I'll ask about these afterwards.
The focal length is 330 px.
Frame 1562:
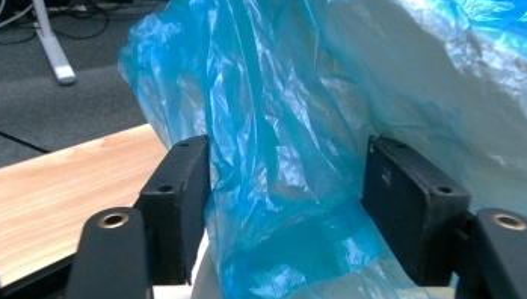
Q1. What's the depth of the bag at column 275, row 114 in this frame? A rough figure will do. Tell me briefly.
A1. Roughly 100 millimetres from the viewpoint.

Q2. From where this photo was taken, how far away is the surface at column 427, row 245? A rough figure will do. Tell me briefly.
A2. Depth: 73 millimetres.

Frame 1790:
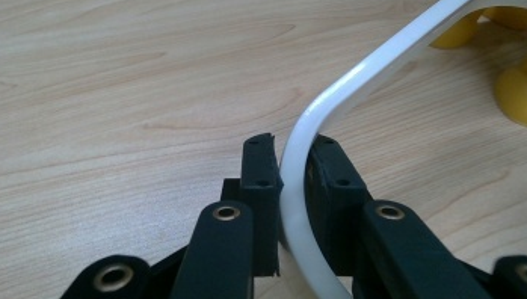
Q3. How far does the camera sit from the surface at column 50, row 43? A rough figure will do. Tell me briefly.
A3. Close to 216 millimetres.

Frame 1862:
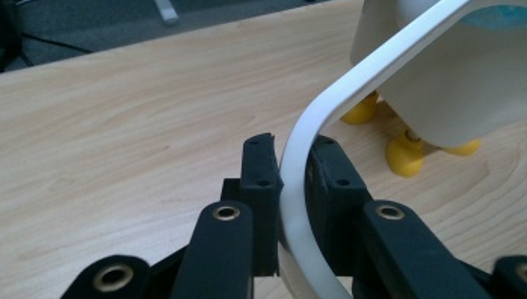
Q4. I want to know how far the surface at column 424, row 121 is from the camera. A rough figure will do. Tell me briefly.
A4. Depth: 263 millimetres.

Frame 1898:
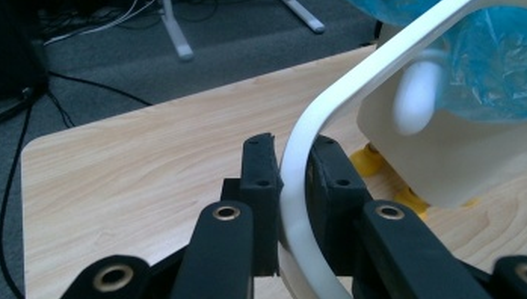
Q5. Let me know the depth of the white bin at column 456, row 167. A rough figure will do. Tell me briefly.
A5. About 266 millimetres from the camera.

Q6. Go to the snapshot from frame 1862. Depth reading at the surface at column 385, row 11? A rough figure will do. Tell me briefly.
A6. Approximately 256 millimetres.

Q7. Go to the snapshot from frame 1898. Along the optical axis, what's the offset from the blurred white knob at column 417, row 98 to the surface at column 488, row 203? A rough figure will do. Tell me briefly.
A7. The gap is 207 millimetres.

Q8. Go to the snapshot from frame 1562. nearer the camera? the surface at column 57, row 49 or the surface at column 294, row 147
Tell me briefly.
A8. The surface at column 294, row 147 is the nearer one.

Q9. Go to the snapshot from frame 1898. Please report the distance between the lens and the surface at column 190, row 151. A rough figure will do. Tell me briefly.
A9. 419 millimetres, roughly.

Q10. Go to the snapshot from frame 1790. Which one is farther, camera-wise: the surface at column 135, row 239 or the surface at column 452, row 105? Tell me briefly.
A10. The surface at column 452, row 105, I'd say.

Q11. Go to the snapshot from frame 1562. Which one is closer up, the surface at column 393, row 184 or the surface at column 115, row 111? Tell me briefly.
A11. The surface at column 393, row 184 sits closer.

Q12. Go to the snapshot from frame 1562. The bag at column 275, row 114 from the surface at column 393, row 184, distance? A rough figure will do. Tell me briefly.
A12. 39 millimetres

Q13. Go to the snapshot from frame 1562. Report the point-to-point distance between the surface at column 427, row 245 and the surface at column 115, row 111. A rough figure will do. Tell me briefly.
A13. 1380 millimetres or so.

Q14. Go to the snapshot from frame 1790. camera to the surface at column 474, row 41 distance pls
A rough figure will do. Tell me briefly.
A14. Its depth is about 255 millimetres.

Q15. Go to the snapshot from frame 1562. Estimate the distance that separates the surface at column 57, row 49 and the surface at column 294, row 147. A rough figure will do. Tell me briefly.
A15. approx 1672 millimetres

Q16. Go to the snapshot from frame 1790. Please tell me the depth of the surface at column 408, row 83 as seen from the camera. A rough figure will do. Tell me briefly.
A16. The surface at column 408, row 83 sits about 225 millimetres away.

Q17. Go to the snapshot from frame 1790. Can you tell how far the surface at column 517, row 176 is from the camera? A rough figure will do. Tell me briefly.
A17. Looks like 190 millimetres.

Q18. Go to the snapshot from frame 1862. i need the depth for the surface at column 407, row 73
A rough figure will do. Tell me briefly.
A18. I'd estimate 259 millimetres.

